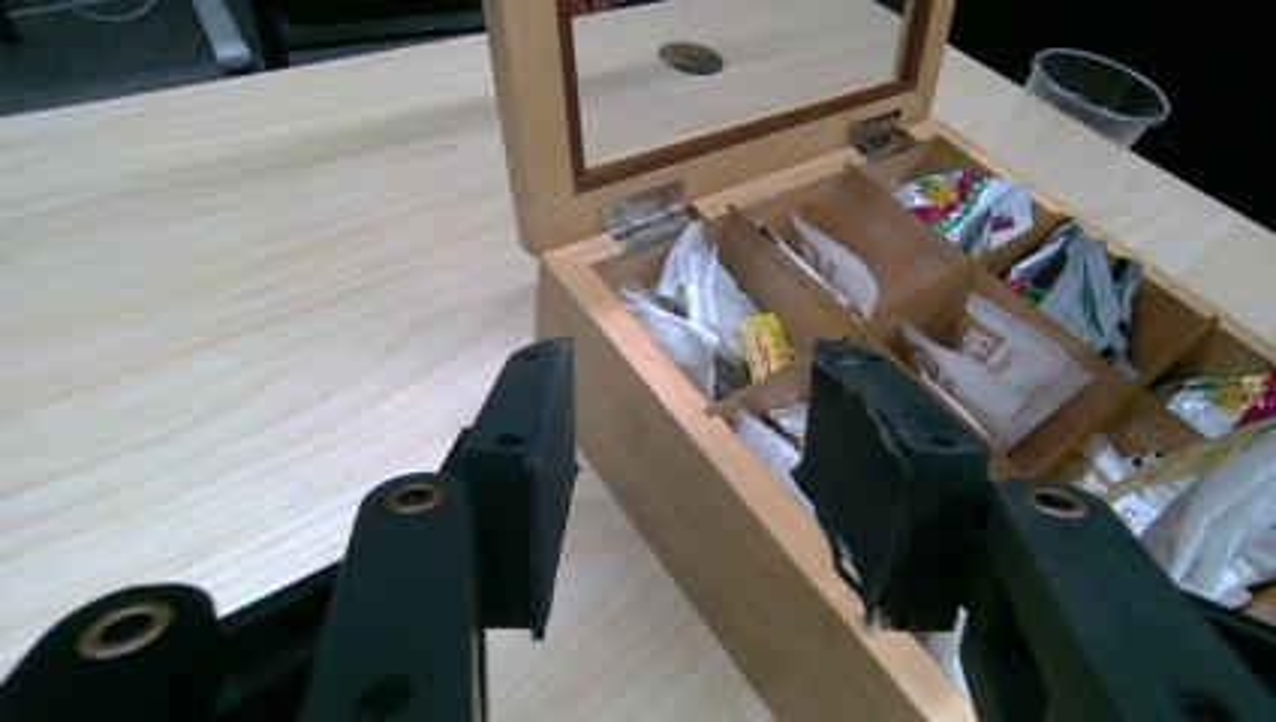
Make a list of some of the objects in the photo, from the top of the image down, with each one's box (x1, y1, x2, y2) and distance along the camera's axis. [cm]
wooden tea box: [485, 0, 1276, 719], 23.5 cm
clear plastic cup: [1026, 48, 1171, 150], 35.1 cm
white paper packet: [791, 211, 879, 319], 26.1 cm
white paper packet: [653, 220, 761, 367], 22.7 cm
white paper packet: [617, 283, 719, 400], 20.8 cm
white paper packet: [903, 295, 1092, 448], 24.6 cm
yellow packet: [740, 313, 788, 382], 22.7 cm
white paper packet: [731, 412, 816, 520], 19.0 cm
white paper packet: [1077, 430, 1198, 535], 20.8 cm

